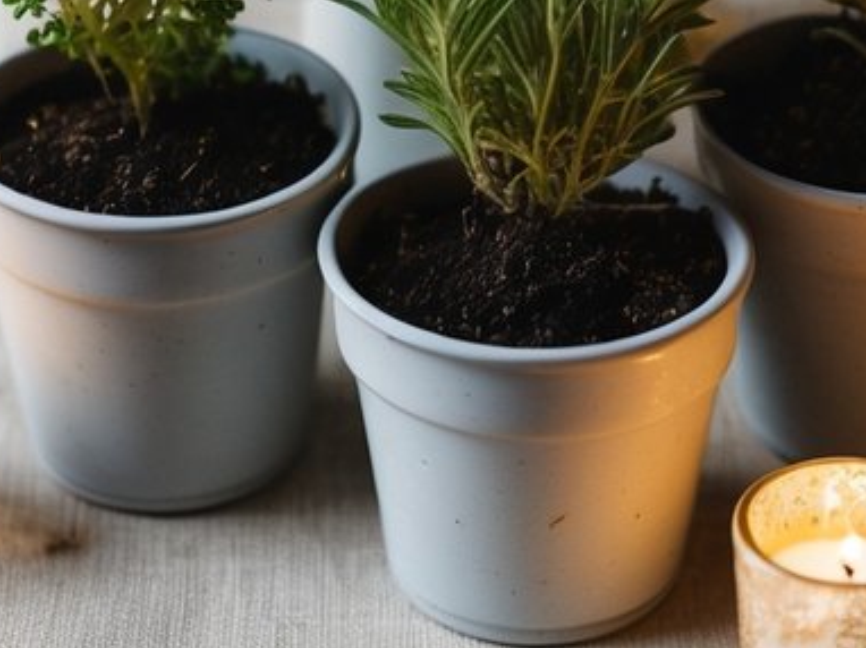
- Width across the white ceramic pot at (x=529, y=442), please. Give it in centimeters.
= 9
- how long is the gray ceramic pot at (x=155, y=311) actually, not in the image
Give it in centimeters.
= 10
- Estimate how far from the lens the gray ceramic pot at (x=155, y=311) is. Give it in centimeters.
= 95
